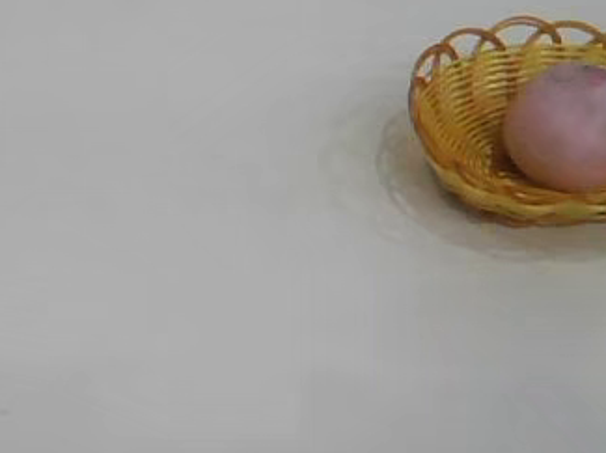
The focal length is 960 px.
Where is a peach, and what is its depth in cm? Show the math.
Location: (577, 125)
Opposite edges: (566, 191), (587, 64)
Size in the image = √((587 - 566)² + (191 - 64)²) = 129 px
Physical size ≈ 5.3 cm
Distance from the camera = focal length × physical size / size in the image = 960 × 5.3 / 129 = 39.4 cm
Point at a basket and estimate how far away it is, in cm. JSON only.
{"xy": [461, 122], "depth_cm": 43.3}
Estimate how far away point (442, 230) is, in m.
0.40
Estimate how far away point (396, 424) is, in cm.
34.2
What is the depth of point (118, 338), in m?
0.36
